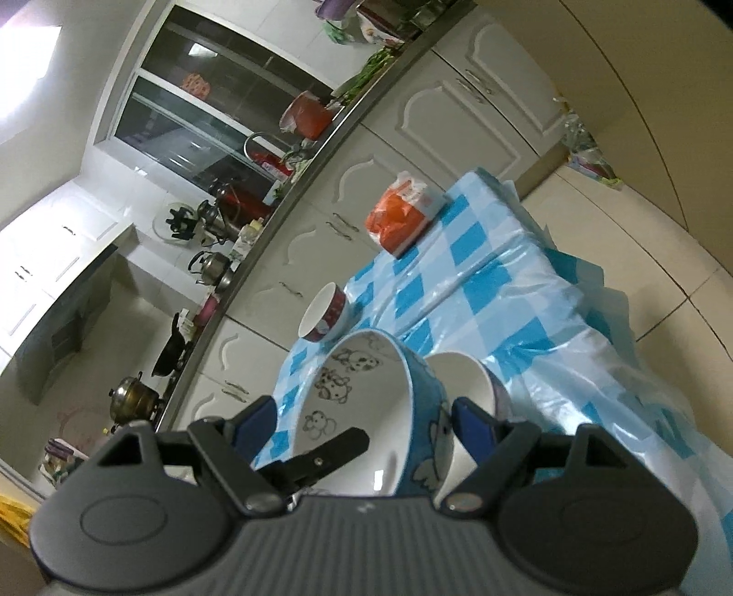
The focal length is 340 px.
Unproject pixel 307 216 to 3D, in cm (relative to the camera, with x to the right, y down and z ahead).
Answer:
(-23.1, -41.5, 127.2)

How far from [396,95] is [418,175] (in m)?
0.308

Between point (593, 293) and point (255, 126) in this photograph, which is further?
point (255, 126)

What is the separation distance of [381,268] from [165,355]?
4.499 ft

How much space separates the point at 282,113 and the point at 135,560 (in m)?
1.917

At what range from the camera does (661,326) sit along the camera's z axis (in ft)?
1.809

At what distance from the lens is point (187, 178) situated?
173.5 centimetres

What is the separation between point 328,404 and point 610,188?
3.702 ft

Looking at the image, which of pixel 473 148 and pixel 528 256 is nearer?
pixel 528 256

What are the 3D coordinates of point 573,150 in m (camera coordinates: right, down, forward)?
(0.667, -0.559, 0.856)

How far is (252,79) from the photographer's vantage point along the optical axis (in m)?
1.389

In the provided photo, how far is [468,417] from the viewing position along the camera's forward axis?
113 millimetres

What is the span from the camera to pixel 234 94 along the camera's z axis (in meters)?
1.435

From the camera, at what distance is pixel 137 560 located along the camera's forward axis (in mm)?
34

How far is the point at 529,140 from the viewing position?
3.393 feet

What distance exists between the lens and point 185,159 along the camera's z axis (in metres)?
1.657

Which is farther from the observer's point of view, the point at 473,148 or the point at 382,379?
the point at 473,148
